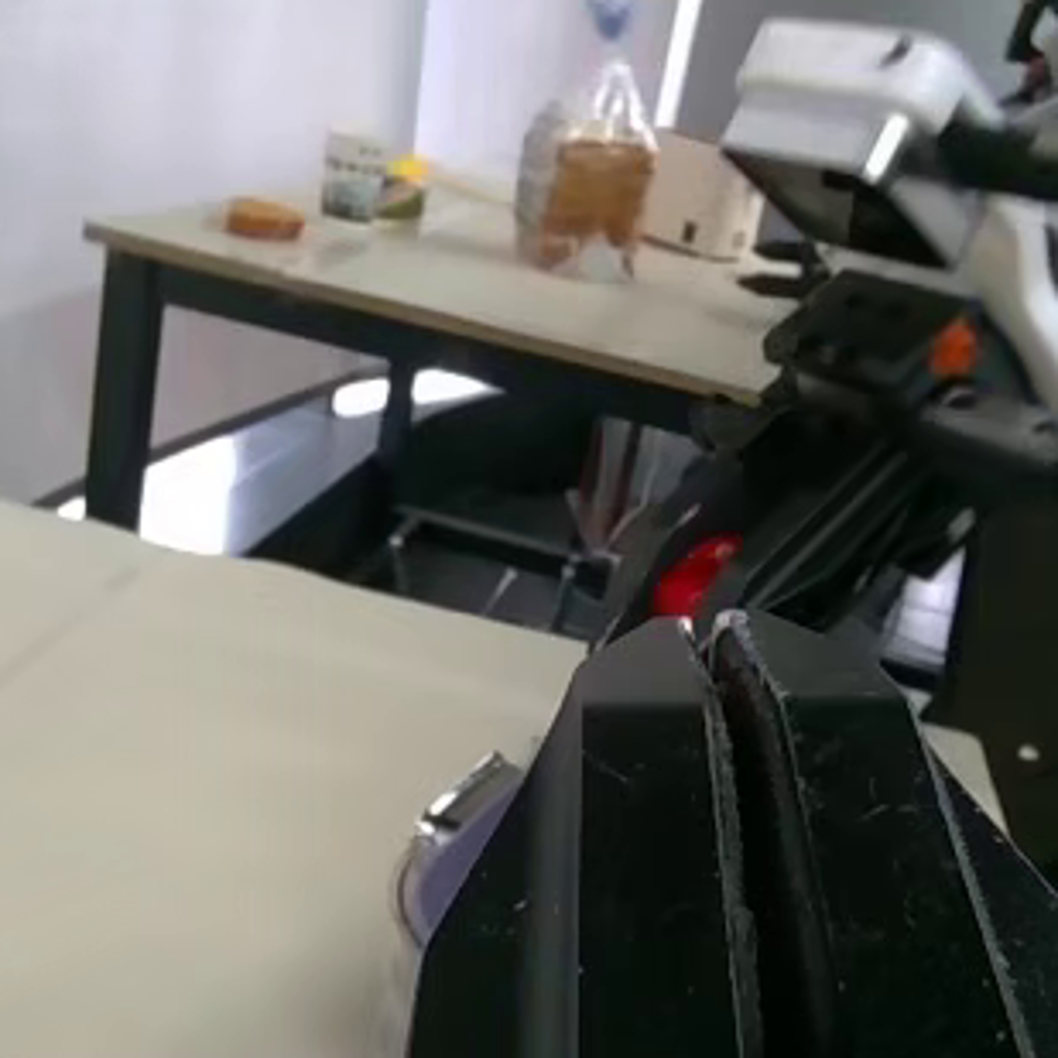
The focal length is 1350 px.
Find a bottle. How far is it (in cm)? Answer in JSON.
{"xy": [590, 145], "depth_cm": 133.7}
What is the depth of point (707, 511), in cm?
27.0
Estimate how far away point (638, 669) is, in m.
0.082
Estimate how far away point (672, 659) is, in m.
0.083
